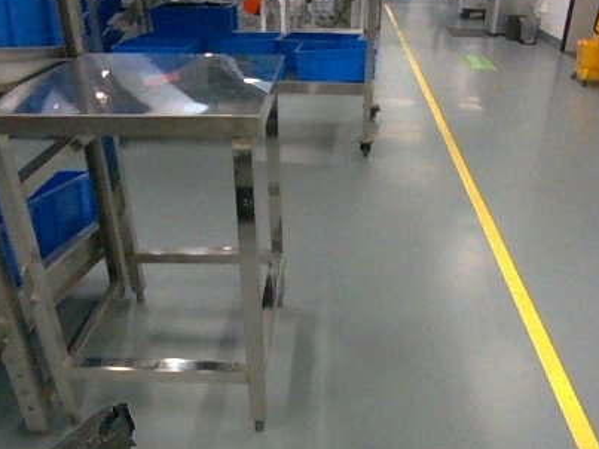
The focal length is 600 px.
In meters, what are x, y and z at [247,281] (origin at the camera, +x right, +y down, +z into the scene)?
(-0.107, 0.119, 1.227)

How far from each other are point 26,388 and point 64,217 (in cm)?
60.8

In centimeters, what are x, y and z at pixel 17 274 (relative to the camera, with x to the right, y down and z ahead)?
(-63.8, 11.4, 135.8)

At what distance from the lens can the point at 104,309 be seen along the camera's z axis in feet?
5.97

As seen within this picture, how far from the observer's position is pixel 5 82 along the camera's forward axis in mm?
1284

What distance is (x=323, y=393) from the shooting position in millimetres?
1548

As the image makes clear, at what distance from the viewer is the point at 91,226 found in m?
1.91

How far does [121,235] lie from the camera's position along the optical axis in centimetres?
184.5

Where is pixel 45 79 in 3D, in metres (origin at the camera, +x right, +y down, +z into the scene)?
(-0.561, -0.318, 1.370)

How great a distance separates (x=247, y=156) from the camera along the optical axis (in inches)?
43.62

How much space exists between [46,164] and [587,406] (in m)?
1.43

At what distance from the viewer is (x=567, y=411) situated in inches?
58.04

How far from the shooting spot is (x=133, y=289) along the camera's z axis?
6.375ft

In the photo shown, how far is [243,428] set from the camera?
1.43 metres
